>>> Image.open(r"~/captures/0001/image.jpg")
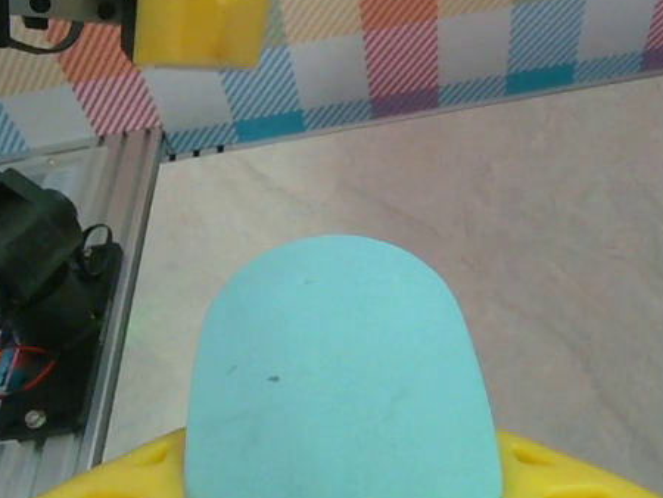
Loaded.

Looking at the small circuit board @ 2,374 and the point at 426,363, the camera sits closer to the point at 426,363.
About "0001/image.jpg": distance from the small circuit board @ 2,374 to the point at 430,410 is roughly 48.6 centimetres
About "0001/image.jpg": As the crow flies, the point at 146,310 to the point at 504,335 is 30.2 centimetres.
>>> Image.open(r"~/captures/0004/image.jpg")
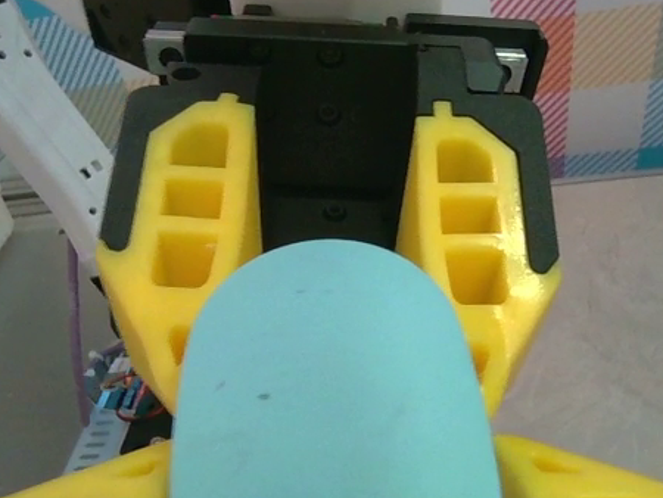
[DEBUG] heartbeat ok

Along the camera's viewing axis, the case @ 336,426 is 6.9 centimetres out.
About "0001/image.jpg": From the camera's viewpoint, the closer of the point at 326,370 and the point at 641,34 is the point at 326,370.
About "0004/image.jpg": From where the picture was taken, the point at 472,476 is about 6.7 centimetres away.
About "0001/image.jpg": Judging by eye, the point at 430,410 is 7.1 centimetres from the camera.
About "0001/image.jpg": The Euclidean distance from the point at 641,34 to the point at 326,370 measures 79.2 centimetres.
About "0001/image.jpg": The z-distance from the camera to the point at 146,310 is 50.8 centimetres.
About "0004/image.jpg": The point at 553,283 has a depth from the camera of 9.8 centimetres.
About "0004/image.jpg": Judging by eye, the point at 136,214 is 10.1 centimetres from the camera.
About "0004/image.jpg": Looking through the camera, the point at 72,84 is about 69.4 centimetres away.
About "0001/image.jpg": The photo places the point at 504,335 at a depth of 43.7 centimetres.
